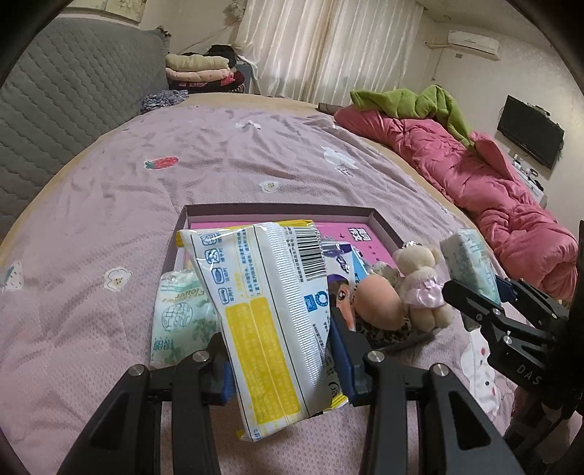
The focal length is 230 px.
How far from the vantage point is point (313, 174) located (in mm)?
439

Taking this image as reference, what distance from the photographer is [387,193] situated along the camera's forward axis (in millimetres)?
457

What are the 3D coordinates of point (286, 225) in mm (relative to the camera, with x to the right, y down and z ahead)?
(-2, -15, 114)

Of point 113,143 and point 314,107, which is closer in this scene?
point 113,143

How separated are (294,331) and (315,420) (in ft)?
0.402

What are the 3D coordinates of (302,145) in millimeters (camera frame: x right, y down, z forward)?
(35, -301, 561)

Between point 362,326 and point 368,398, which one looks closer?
point 368,398

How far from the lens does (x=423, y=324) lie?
187 mm

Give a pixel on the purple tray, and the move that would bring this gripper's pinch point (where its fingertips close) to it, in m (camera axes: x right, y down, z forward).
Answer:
(277, 211), offset (-0.017, -0.100, 0.194)

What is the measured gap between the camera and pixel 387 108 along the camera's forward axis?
2.599ft

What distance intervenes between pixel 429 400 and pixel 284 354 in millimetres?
62

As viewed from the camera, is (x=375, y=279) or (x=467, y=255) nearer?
(x=467, y=255)

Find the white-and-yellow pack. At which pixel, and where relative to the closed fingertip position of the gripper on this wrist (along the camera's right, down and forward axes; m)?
[266, 314], offset (-0.010, -0.010, -0.038)

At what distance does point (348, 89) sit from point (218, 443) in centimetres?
315.7

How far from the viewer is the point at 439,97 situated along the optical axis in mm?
716

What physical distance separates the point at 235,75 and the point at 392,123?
1.528 m

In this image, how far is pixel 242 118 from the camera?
661 mm

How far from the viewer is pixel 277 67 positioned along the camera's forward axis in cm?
189.1

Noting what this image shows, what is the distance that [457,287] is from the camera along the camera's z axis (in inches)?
5.10
